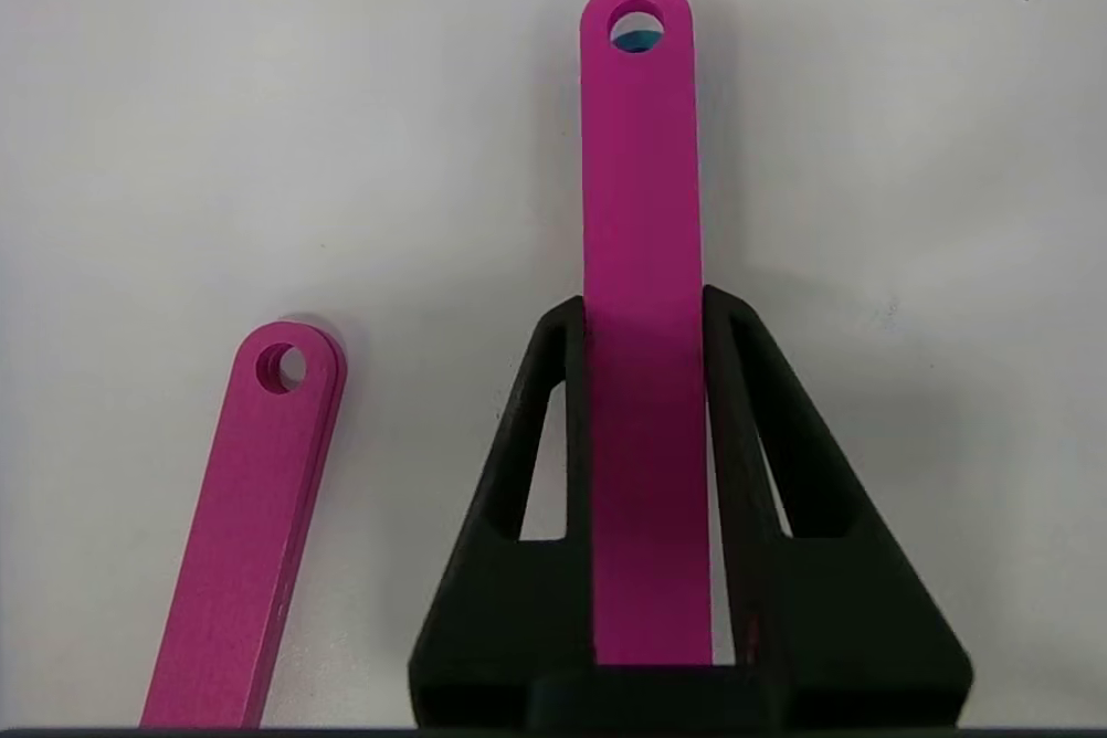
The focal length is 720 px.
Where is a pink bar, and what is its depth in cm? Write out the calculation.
Location: (636, 143)
Endpoints: (586, 324), (701, 319)
Apparent span = √((701 - 586)² + (324 - 319)²) = 115 px
Physical span ≈ 1.9 cm
Depth = focal length × physical span / apparent span = 720 × 1.9 / 115 = 11.9 cm
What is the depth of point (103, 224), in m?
0.141
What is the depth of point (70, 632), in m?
0.134
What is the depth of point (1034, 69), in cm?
13.3
